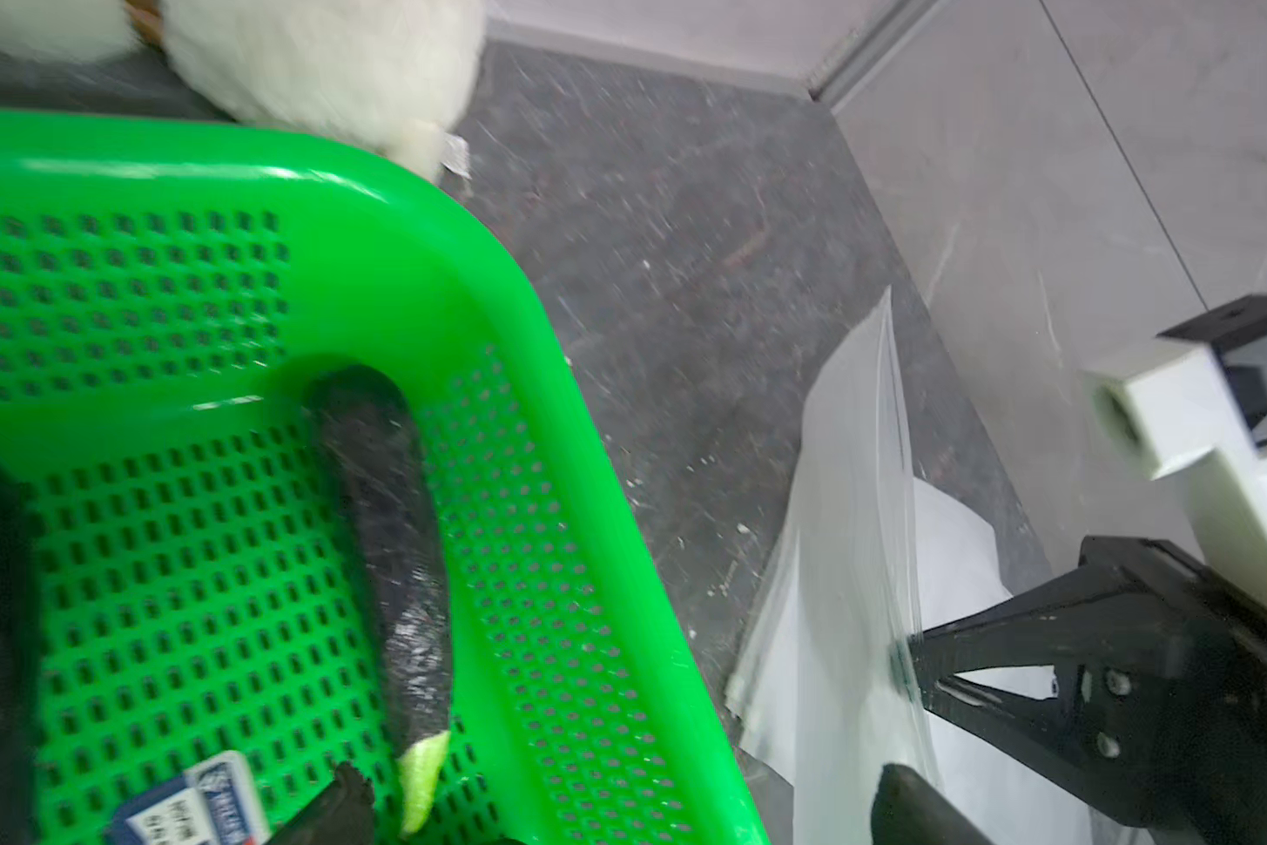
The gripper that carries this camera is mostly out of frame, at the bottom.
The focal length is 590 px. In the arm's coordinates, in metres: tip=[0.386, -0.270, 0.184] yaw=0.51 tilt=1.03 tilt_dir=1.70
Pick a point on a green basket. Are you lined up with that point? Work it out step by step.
Green basket: at (77, 293)
Where the gripper would land, going straight down: (409, 793)
Error right in the picture: about -0.123 m
Error up in the picture: about 0.124 m
Picture right, in the arm's axes = (cos(yaw), sin(yaw)) = (cos(0.51), sin(0.51)) = (0.873, 0.488)
Picture up, in the arm's axes = (-sin(yaw), cos(yaw)) = (-0.488, 0.873)
Move = error right * picture right + error up * picture up = -0.123 * (0.873, 0.488) + 0.124 * (-0.488, 0.873) = (-0.168, 0.048) m
New position = tip + move = (0.386, -0.270) + (-0.168, 0.048) = (0.218, -0.222) m
Length of the move = sqrt((-0.168)^2 + 0.048^2) = 0.175 m
Lined up (within 0.02 m)? 0.175 >= 0.02, so no
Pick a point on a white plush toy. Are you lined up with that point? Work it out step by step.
White plush toy: at (349, 60)
Where the gripper would land, going straight down: (409, 793)
Error right in the picture: about -0.075 m
Error up in the picture: about 0.246 m
Picture right, in the arm's axes = (cos(yaw), sin(yaw)) = (cos(0.51), sin(0.51)) = (0.873, 0.488)
Picture up, in the arm's axes = (-sin(yaw), cos(yaw)) = (-0.488, 0.873)
Move = error right * picture right + error up * picture up = -0.075 * (0.873, 0.488) + 0.246 * (-0.488, 0.873) = (-0.186, 0.178) m
New position = tip + move = (0.386, -0.270) + (-0.186, 0.178) = (0.200, -0.092) m
Length of the move = sqrt((-0.186)^2 + 0.178^2) = 0.257 m
Lined up (within 0.02 m)? 0.257 >= 0.02, so no
